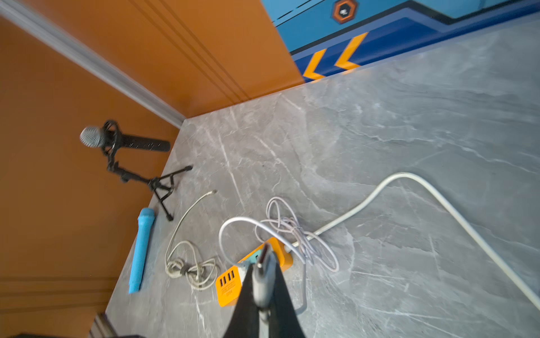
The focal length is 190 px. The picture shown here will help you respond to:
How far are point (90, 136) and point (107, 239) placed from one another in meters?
0.387

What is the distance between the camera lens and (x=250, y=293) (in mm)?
73

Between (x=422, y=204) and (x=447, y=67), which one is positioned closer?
(x=422, y=204)

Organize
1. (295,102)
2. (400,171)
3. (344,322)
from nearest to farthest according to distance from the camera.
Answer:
(344,322)
(400,171)
(295,102)

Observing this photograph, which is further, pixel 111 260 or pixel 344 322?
pixel 111 260

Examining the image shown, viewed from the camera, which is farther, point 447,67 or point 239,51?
point 239,51

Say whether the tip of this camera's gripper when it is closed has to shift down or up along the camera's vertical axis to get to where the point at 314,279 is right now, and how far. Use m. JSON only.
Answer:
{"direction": "down", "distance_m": 0.123}

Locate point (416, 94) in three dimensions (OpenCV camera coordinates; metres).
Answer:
(0.265, -0.115, 0.329)

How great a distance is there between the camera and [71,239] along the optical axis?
604 millimetres

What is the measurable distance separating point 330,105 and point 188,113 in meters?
0.651

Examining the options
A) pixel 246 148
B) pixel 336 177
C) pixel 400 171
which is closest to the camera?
pixel 400 171

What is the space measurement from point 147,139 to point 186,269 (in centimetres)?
39.2

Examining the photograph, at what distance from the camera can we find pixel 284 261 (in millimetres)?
319

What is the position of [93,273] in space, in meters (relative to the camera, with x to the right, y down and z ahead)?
(-0.580, 0.344, 0.644)

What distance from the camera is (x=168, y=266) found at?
51.1cm

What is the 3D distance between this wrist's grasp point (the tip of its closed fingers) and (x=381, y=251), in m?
0.253

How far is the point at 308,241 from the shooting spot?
13.12 inches

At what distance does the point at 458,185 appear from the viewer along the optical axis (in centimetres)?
25.3

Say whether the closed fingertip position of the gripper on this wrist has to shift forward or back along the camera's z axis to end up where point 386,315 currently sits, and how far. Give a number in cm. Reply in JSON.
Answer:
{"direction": "forward", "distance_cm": 14.9}

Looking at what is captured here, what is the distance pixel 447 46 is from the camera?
33.1 cm

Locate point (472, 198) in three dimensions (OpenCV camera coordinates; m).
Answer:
(0.265, 0.040, 0.240)

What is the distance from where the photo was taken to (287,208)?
38.6 centimetres

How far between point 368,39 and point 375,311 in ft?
1.488

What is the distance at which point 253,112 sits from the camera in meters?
0.585

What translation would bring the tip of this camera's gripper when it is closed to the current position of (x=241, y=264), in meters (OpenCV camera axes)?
(-0.044, 0.125, 0.265)

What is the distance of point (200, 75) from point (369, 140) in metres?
0.532

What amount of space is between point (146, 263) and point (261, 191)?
0.456 m
